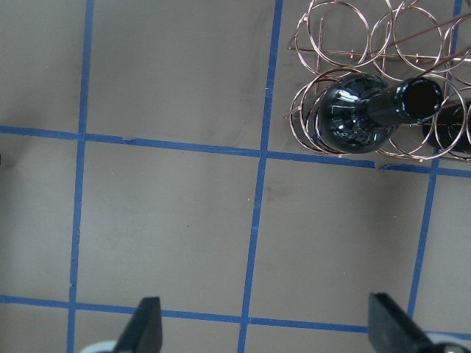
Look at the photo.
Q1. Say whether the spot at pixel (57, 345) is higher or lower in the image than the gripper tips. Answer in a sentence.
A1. The spot at pixel (57, 345) is lower in the image.

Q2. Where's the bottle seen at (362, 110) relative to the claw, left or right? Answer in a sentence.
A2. To line up with the bottle seen at (362, 110), the gripper must shift right.

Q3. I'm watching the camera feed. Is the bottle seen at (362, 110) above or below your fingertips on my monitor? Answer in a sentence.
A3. In the 2D image, the bottle seen at (362, 110) is above the fingertips.

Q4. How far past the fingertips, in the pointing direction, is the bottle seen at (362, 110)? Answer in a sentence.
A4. The axial distance from the jaws to the bottle seen at (362, 110) is 12.1 centimetres.

